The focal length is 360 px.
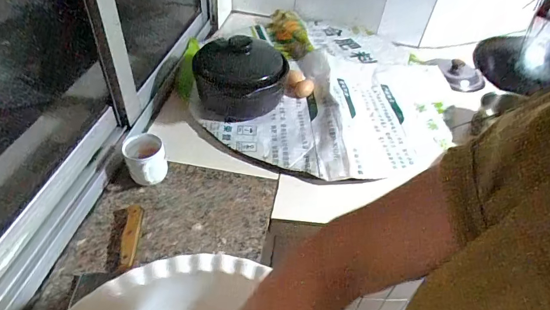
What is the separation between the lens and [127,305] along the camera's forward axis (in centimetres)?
44.7

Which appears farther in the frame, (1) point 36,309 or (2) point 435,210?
(2) point 435,210

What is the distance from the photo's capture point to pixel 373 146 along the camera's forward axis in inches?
32.57

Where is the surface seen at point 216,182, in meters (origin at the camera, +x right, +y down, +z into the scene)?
(-0.119, 0.056, 0.738)

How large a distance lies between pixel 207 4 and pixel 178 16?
22.2 centimetres

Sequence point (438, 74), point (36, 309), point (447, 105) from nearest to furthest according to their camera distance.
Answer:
point (36, 309)
point (447, 105)
point (438, 74)

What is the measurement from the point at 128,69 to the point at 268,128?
330 mm

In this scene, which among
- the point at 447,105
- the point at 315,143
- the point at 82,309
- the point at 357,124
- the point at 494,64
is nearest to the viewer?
the point at 82,309

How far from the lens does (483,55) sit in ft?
4.054

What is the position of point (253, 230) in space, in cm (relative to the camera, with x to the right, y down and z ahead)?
(-3.9, 13.8, 65.9)

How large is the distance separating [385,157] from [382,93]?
0.889 ft

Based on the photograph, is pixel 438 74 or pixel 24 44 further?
pixel 438 74

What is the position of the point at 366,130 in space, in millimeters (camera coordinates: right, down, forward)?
(221, -60, 872)

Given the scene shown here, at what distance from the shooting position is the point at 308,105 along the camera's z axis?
2.990 feet

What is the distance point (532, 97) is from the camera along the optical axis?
959 mm

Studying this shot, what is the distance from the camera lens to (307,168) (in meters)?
0.759

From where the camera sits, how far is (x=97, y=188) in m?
0.716

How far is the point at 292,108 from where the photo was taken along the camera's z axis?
929mm

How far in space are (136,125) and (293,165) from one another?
37.9cm

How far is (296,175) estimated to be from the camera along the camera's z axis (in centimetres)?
75.7

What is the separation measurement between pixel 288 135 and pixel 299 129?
0.032 meters

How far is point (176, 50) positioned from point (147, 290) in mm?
1066

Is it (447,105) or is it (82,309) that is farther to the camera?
(447,105)
